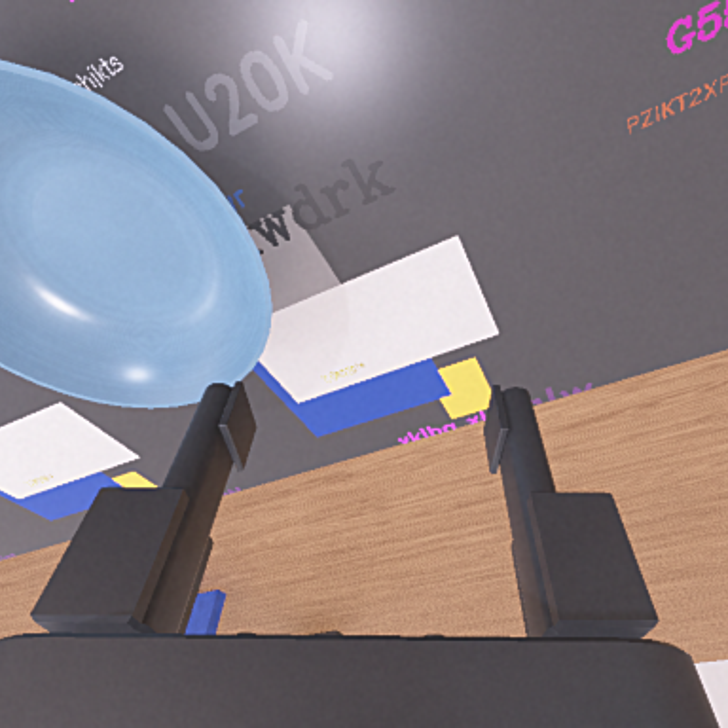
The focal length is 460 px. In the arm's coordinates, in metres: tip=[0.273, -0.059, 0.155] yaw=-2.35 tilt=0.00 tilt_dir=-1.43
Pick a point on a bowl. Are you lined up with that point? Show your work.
Bowl: at (78, 241)
Going straight down, the gripper lands at: (382, 234)
Gap right in the image: about -0.161 m
Gap up in the image: about -0.004 m
Image right, in the arm's axes = (cos(yaw), sin(yaw)) = (cos(-2.35), sin(-2.35)) = (-0.703, -0.711)
Image up, in the arm's axes = (-sin(yaw), cos(yaw)) = (0.711, -0.703)
Move = gap right * image right + gap up * image up = -0.161 * (-0.703, -0.711) + (-0.004) * (0.711, -0.703) = (0.110, 0.117) m
Goal = tip + move = (0.273, -0.059) + (0.110, 0.117) = (0.383, 0.058) m
Length of the move = sqrt(0.110^2 + 0.117^2) = 0.161 m
Lined up (within 0.02 m)? 0.161 >= 0.02, so no
